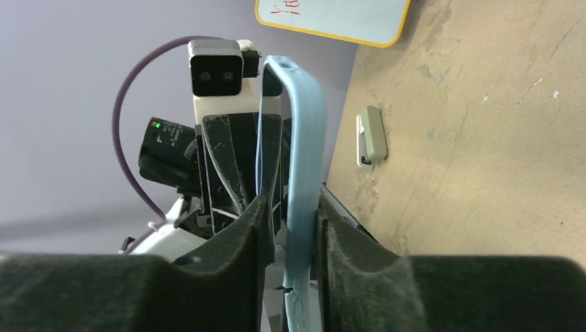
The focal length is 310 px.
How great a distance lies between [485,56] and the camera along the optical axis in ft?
1.059

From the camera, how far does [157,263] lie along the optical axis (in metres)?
0.037

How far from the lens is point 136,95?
666mm

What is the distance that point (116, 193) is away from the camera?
0.715m

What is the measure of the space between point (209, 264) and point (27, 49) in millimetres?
781

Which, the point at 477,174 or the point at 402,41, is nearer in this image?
the point at 477,174

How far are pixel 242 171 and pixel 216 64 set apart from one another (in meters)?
0.088

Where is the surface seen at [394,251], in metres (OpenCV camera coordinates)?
(0.142, 0.119, 0.431)

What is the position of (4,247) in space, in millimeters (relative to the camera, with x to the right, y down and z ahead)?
(-662, 186, 708)

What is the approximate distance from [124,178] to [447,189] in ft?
2.184

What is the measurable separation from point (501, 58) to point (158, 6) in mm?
619

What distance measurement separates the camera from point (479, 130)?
317 millimetres

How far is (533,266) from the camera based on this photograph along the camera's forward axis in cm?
3.4

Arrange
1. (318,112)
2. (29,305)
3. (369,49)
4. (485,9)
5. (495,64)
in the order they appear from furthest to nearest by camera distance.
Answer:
(369,49) → (485,9) → (495,64) → (318,112) → (29,305)

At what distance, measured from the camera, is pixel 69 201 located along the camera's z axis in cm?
70.3

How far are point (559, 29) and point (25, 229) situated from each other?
0.979 meters

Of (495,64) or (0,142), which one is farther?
(0,142)

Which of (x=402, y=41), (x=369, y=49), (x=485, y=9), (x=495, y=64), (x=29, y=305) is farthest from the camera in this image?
(x=369, y=49)

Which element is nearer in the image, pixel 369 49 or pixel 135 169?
pixel 369 49

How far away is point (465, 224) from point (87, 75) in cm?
72.8

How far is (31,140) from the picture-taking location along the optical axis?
655mm

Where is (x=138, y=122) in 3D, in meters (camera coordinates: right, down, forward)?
(-0.339, -0.095, 0.680)

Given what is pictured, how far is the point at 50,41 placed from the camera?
2.013ft
